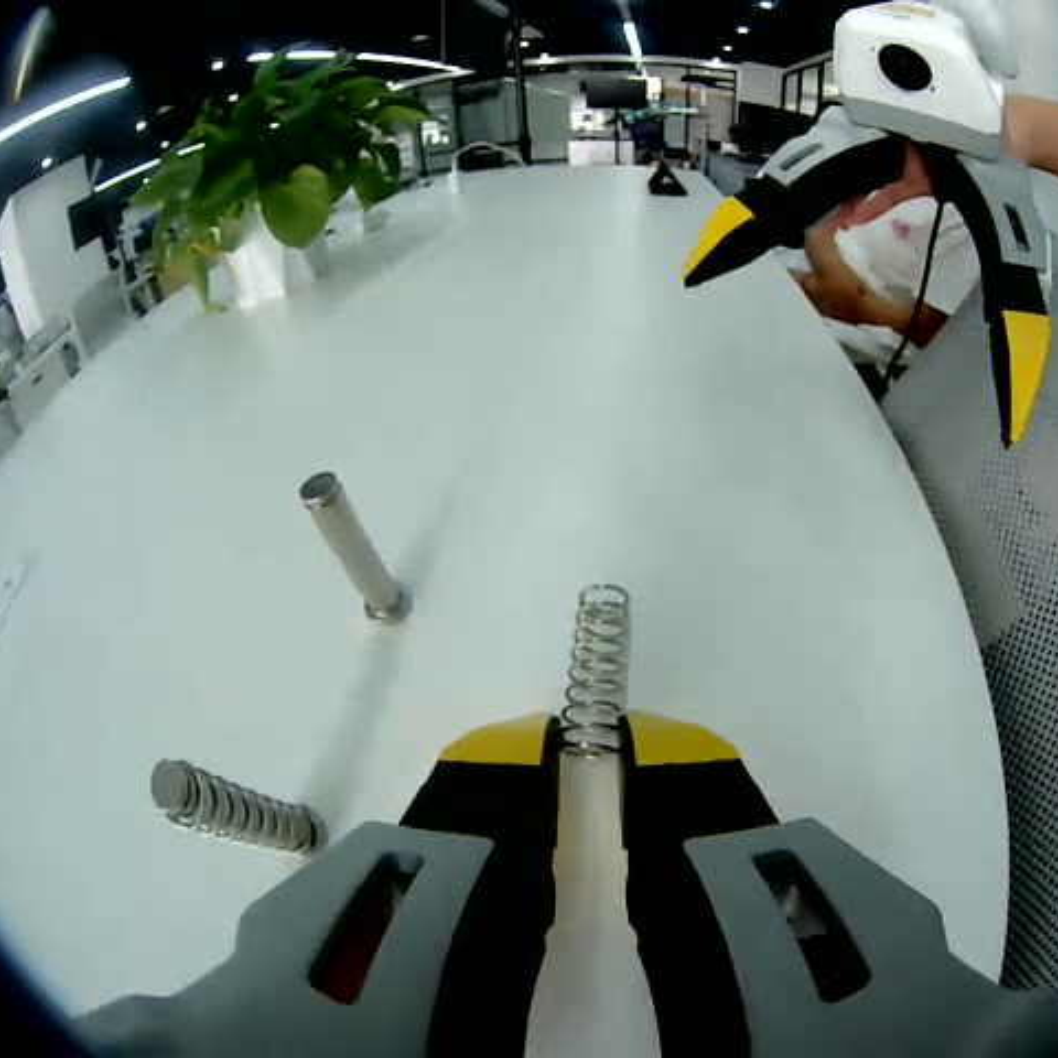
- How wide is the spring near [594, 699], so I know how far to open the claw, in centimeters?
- 1.6 cm.
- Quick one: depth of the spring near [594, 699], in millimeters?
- 122 mm.
